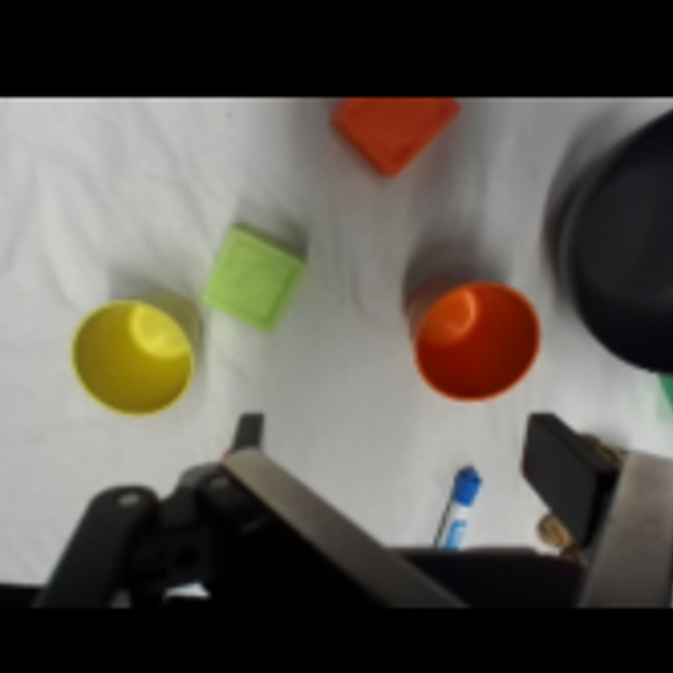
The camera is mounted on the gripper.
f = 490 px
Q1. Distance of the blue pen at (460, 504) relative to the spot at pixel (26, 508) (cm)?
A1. 39.6 cm

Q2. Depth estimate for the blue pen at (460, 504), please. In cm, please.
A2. 44.2 cm

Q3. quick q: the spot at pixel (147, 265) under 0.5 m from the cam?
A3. Yes

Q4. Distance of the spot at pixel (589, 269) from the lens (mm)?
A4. 396 mm

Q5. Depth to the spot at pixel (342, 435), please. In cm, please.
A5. 42.4 cm

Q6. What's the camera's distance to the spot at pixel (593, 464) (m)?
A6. 0.119 m

